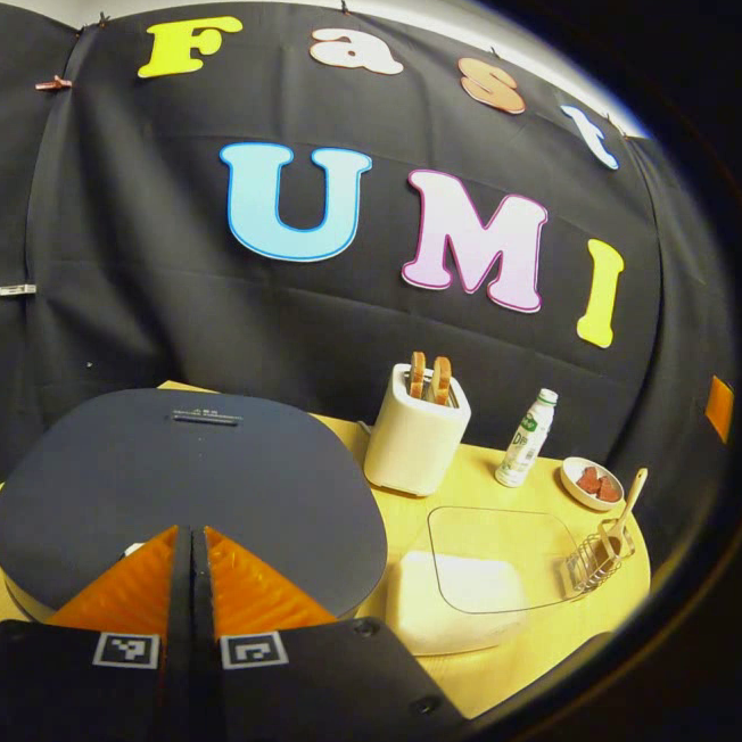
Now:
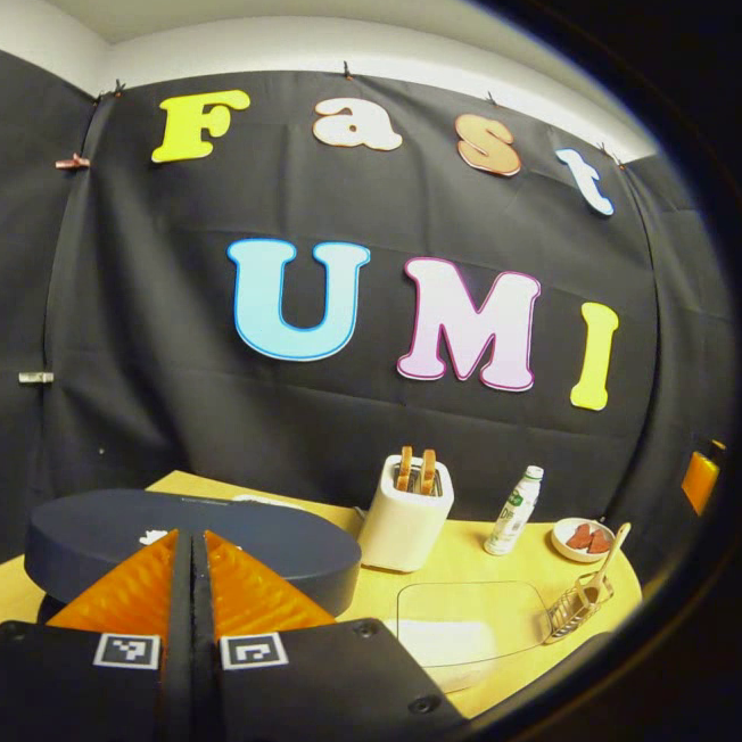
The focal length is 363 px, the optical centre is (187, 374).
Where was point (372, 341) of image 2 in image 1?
[375, 248]
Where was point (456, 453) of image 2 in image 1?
[465, 370]
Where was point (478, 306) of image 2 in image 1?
[485, 222]
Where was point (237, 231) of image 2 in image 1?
[230, 136]
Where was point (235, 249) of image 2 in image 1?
[227, 152]
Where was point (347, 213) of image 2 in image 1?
[347, 124]
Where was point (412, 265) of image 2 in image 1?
[416, 176]
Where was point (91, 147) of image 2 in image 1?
[74, 70]
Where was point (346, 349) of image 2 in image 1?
[348, 252]
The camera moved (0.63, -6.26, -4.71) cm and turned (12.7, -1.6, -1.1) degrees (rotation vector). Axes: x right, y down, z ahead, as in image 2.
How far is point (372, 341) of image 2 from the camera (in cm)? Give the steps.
Same point in image 1: (375, 248)
Lens distortion: too large to triangulate
Depth by eye ≈ 72.5 cm
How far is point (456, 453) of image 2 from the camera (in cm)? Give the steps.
Same point in image 1: (465, 370)
Lens distortion: too large to triangulate
Depth by eye ≈ 65.7 cm
